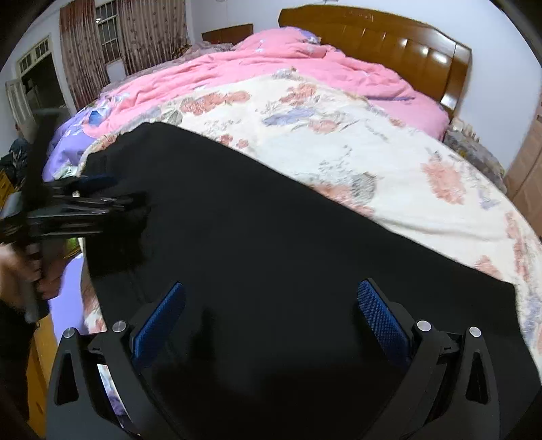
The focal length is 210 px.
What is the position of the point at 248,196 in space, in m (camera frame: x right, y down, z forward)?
(-0.021, -0.027, 0.193)

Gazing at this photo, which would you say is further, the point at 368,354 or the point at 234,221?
the point at 234,221

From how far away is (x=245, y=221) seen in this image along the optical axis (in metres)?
0.179

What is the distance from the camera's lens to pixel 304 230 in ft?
0.552

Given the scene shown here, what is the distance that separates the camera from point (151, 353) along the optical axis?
0.063 meters

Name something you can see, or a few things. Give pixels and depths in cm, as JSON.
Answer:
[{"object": "bed", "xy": [389, 162], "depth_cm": 24.6}, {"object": "pants", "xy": [271, 254], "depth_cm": 16.0}]

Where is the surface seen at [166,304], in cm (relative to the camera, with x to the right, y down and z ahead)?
(-5.1, 3.9, 8.8)

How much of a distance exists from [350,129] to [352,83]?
0.644 meters

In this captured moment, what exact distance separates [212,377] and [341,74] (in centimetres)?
107.8

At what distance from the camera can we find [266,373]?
0.363 ft

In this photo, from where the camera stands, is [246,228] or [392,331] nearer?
[392,331]

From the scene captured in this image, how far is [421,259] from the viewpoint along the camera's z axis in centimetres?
14.0

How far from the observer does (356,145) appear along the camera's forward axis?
0.884 feet

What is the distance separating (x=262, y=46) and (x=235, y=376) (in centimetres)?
161.2

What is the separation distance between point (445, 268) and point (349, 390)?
124mm

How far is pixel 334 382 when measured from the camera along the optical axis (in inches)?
4.03

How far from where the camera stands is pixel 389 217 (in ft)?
0.629

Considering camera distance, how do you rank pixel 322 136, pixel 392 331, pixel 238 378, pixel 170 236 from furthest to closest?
pixel 322 136
pixel 170 236
pixel 238 378
pixel 392 331
